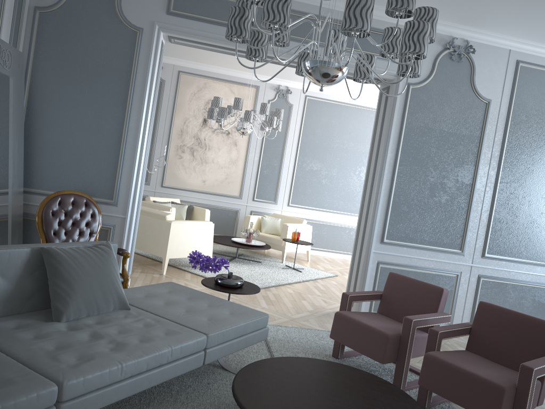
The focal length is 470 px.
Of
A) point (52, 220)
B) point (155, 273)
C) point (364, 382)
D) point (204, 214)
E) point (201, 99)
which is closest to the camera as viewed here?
point (364, 382)

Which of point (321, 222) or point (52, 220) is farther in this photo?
point (321, 222)

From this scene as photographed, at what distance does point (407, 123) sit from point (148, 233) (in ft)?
9.45

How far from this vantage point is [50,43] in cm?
367

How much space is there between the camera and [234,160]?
759 cm

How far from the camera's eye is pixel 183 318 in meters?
2.47

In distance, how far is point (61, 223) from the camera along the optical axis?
11.4ft

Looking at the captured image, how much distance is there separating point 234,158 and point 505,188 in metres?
4.27

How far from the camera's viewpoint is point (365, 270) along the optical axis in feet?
13.9

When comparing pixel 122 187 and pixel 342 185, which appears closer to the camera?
pixel 122 187

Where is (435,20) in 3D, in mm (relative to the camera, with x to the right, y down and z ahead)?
(752, -812, 2182)

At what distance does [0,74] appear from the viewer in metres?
3.17

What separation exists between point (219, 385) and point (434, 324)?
139 centimetres

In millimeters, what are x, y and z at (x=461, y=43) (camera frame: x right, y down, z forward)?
(1684, -1364, 4213)

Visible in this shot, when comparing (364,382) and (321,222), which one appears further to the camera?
(321,222)

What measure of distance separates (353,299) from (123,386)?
1.80 meters

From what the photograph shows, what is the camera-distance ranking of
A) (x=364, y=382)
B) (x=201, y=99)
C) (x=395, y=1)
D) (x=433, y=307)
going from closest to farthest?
(x=395, y=1) → (x=364, y=382) → (x=433, y=307) → (x=201, y=99)

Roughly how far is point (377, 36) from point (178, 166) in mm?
4239

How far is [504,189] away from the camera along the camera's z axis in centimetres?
438

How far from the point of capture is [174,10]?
3802mm

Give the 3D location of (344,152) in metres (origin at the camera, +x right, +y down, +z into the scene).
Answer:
(1.20, -0.74, 7.87)

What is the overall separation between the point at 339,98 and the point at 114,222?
16.3 ft

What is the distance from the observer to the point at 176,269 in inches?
205
